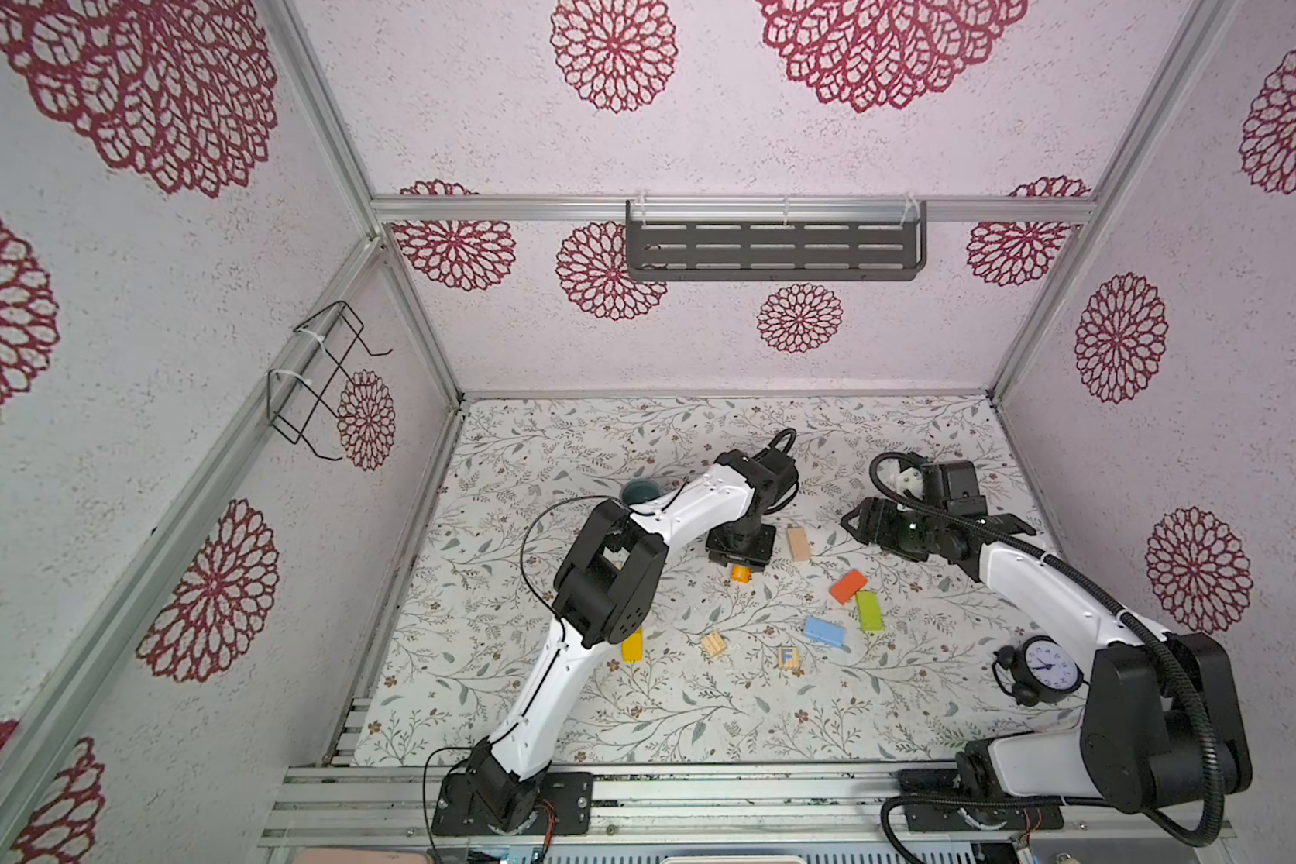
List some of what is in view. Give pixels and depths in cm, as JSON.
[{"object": "blue wood block", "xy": [816, 629], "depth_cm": 90.4}]
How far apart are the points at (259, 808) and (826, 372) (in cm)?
116.9
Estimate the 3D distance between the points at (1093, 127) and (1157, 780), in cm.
89.3
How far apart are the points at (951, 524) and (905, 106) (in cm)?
61.7
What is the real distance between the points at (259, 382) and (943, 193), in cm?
104.0
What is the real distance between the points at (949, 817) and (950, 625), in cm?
27.1
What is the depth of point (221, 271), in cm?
67.5
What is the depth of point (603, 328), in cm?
114.9
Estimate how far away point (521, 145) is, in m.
0.890
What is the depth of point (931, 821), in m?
0.741
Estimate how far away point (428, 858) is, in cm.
70.4
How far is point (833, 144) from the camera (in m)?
0.889
